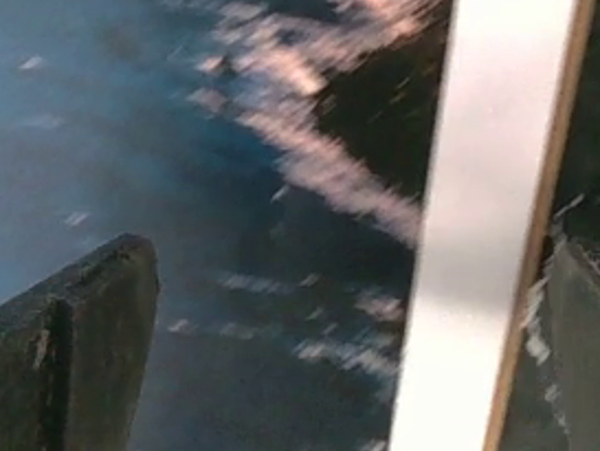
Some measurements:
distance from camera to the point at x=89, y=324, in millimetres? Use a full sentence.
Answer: Looking through the camera, the point at x=89, y=324 is about 120mm away.
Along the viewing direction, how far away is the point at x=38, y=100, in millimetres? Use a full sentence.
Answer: Measured from the camera, the point at x=38, y=100 is 169mm away.
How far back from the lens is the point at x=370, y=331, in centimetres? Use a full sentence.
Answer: The distance from the camera to the point at x=370, y=331 is 17.5cm.
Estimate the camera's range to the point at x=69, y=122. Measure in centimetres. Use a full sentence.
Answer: The camera is separated from the point at x=69, y=122 by 16.9cm.
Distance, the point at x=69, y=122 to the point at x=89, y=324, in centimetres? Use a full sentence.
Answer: Going straight from the point at x=69, y=122 to the point at x=89, y=324 covers 5.9cm.
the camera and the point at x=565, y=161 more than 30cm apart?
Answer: No.
